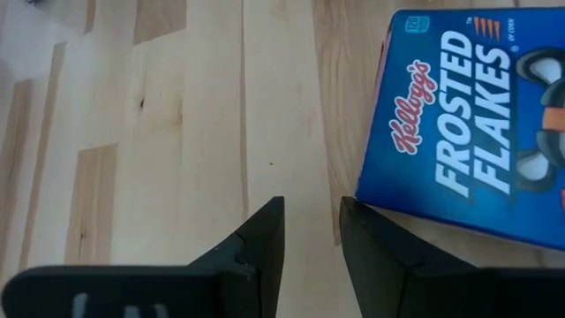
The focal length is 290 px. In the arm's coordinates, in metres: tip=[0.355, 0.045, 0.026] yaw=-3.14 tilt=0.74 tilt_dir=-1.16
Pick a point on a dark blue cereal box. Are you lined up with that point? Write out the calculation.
Dark blue cereal box: pixel (463, 166)
Going straight down, the gripper lands at: (330, 216)
Error right in the image ≈ 0.050 m
Error up in the image ≈ 0.009 m
Image right, in the arm's axes = (cos(yaw), sin(yaw)) = (cos(-3.14), sin(-3.14)) = (-1.000, -0.002)
Image up, in the arm's axes = (-sin(yaw), cos(yaw)) = (0.002, -1.000)
Move = error right × image right + error up × image up = 0.050 × (-1.000, -0.002) + 0.009 × (0.002, -1.000) = (-0.050, -0.009) m
Goal = tip + move = (0.355, 0.045) + (-0.050, -0.009) = (0.305, 0.036) m
Distance to move = √((-0.050)² + (-0.009)²) = 0.051 m
Lined up (within 0.02 m)? 0.051 ≥ 0.02, so no
